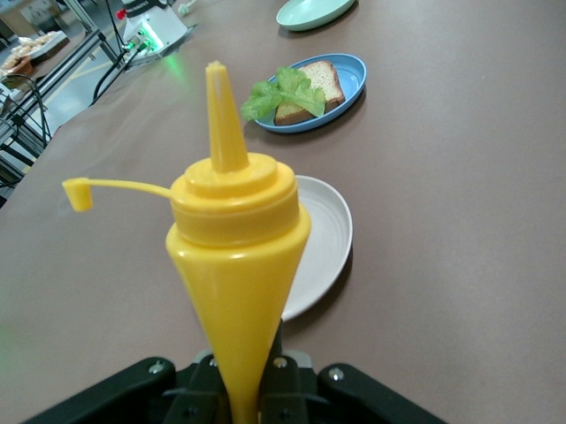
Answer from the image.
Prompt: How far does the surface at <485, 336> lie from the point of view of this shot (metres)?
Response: 0.269 meters

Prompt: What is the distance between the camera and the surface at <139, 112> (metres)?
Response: 0.819 meters

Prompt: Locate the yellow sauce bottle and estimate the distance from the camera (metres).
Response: <238, 256>, 0.090 meters

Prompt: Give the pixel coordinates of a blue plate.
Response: <348, 93>

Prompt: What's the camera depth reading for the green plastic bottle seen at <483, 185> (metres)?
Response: green plastic bottle not visible

